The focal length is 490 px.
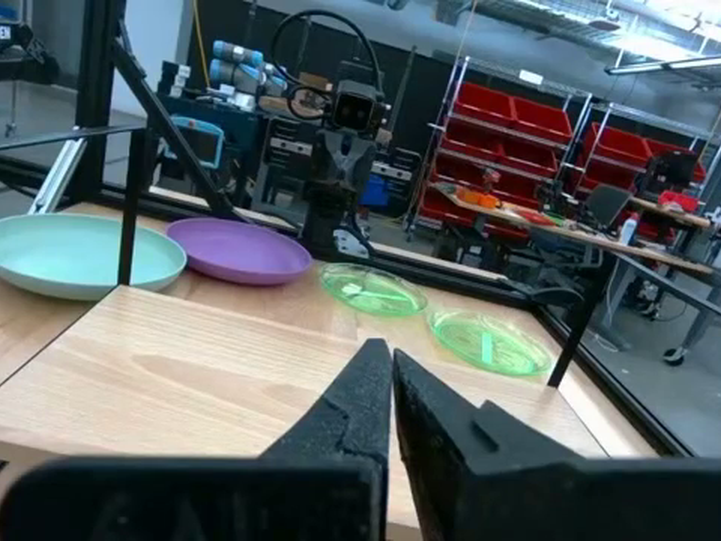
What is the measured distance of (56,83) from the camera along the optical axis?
0.884 metres

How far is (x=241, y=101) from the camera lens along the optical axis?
2437 mm

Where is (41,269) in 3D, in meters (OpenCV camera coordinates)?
(-0.311, -0.001, 0.458)

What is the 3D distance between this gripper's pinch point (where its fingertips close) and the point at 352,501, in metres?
0.073

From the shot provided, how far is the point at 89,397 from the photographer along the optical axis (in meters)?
0.266

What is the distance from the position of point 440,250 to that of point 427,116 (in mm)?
1198

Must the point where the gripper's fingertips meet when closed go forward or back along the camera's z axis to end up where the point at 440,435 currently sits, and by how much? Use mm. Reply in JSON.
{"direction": "back", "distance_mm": 41}

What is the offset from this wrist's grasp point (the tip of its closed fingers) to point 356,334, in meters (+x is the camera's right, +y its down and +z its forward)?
(-0.010, 0.051, 0.433)

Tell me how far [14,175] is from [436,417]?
0.820 metres

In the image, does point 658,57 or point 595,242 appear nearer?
point 595,242

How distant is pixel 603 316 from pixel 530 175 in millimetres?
1133

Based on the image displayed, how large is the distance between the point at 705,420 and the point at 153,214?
290.5 centimetres

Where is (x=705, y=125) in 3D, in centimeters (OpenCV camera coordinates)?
(288.9, -121.8, 423.1)

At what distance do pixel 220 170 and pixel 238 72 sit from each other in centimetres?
51.8

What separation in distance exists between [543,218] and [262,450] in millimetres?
3133

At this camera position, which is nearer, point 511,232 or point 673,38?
point 511,232

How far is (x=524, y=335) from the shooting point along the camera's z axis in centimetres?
67.5

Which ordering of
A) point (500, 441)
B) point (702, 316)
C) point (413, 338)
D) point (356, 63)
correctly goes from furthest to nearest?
point (702, 316), point (356, 63), point (413, 338), point (500, 441)

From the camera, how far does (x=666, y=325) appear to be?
157.28 inches

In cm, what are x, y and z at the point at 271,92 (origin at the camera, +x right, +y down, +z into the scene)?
(-48.4, -95.6, 260.8)

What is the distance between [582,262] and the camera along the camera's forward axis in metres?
3.879

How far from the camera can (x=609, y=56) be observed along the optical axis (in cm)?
411.5

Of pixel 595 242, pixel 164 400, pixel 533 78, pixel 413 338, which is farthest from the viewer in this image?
pixel 533 78

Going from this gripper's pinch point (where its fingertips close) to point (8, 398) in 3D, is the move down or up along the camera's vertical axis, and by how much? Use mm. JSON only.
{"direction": "down", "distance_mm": 49}

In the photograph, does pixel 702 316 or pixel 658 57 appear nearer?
pixel 702 316

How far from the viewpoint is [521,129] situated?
3.558 metres

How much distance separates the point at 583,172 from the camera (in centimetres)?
373.6
